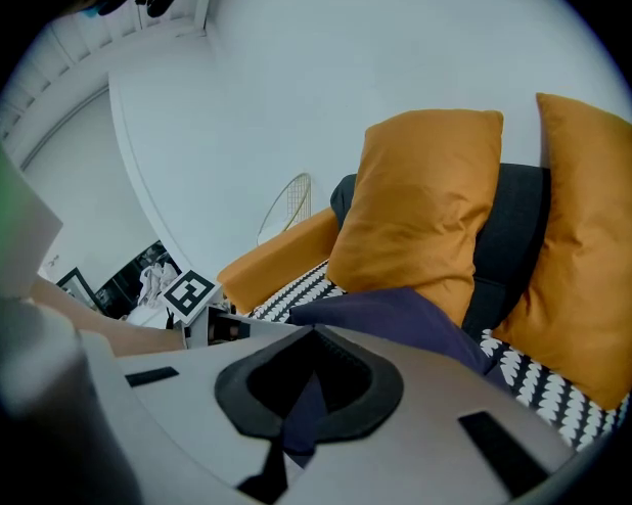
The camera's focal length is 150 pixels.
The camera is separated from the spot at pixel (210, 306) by 16.2 cm.
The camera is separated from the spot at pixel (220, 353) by 6.2 cm.
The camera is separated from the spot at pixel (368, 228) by 33.7 cm.
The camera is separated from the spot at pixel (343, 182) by 67.2 cm.
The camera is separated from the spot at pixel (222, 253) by 128.9 cm.
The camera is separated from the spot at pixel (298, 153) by 81.3 cm.
